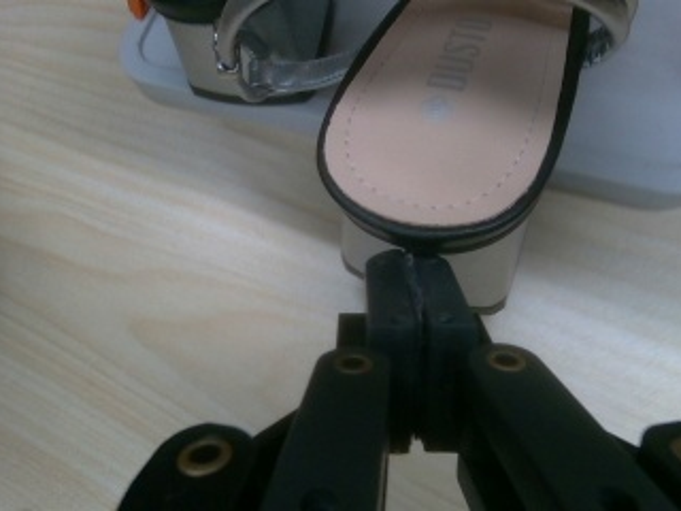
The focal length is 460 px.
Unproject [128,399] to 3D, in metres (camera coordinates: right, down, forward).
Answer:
(-0.075, 0.051, 0.169)

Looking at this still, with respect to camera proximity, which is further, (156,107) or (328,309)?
(156,107)

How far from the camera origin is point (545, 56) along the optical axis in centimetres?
9.7

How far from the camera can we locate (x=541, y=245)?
6.05 inches

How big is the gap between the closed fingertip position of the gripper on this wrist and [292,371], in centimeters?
6.5

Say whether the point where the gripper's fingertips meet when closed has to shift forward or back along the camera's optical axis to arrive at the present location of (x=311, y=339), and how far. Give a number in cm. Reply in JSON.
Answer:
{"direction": "forward", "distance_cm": 4.9}

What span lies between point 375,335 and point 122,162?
16.4cm

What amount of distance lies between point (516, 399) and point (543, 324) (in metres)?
0.10

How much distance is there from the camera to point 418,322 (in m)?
0.08

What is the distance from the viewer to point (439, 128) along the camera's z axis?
93 millimetres

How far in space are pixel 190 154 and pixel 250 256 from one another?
0.05m

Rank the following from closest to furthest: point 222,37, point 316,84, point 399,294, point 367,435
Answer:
point 367,435
point 399,294
point 222,37
point 316,84

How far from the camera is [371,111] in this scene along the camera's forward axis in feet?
0.32

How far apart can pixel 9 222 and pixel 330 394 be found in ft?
0.65

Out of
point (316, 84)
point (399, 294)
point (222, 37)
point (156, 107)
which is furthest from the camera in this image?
point (156, 107)

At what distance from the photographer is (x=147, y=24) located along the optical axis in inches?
7.99

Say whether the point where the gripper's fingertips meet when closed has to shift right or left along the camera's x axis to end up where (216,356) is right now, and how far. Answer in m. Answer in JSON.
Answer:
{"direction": "left", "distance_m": 0.058}

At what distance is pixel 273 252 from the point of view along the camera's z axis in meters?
0.17

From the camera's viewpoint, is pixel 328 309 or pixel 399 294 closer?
pixel 399 294

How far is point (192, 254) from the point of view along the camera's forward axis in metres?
0.18

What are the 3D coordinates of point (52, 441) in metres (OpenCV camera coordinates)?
(-0.103, 0.067, 0.170)

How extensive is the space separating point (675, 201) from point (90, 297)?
0.21m

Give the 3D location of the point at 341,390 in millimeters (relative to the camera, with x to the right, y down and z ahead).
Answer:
(0, 19, 64)

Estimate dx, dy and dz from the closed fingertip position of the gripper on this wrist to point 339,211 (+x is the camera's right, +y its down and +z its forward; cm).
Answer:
(-1.4, -2.3, 6.0)

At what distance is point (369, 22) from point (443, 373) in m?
0.15

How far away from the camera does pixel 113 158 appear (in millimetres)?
199
